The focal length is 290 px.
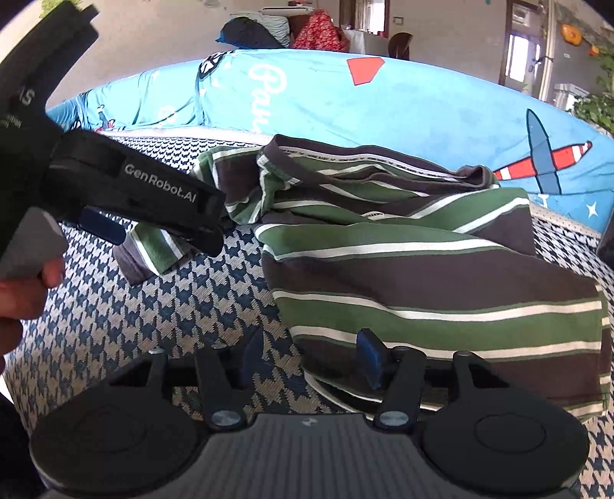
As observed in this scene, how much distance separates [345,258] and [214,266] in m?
0.12

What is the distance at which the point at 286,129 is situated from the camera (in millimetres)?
453

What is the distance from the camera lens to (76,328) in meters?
0.19

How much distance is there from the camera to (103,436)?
0.130ft

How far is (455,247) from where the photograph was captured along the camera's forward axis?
7.12 inches

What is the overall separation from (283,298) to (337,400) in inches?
3.39

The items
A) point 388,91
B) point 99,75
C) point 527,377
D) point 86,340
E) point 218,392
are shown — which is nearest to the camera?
point 218,392

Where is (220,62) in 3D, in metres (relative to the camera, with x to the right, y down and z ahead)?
(-0.181, -0.415, 0.453)

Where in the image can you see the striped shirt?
(422, 276)

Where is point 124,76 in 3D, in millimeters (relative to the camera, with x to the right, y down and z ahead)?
(-1193, -1225, 1244)

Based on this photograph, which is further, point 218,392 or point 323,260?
point 323,260

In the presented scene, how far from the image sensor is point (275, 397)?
16.0cm

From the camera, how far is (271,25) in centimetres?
144.8

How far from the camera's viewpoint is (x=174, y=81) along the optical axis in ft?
1.65

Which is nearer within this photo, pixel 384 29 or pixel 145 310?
pixel 145 310

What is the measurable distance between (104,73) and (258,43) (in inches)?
42.01

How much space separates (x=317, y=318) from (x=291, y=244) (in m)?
0.06

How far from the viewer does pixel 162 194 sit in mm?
102
